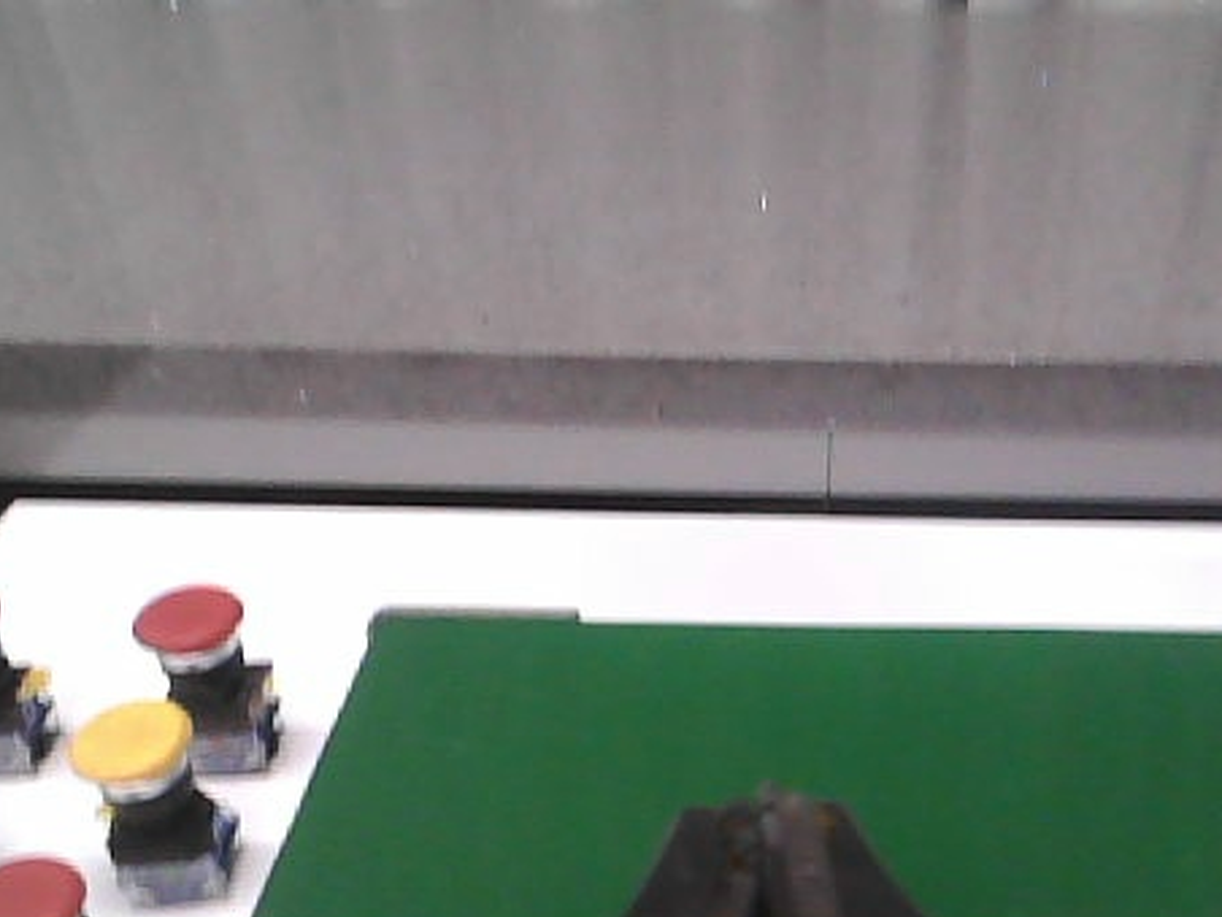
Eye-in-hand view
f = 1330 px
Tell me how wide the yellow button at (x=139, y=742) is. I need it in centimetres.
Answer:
~3.7 cm
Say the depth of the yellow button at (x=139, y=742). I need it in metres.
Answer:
~0.437 m
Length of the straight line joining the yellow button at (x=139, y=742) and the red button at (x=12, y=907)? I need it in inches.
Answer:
~2.7 in
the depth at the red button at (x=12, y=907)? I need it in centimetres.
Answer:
~38.4 cm
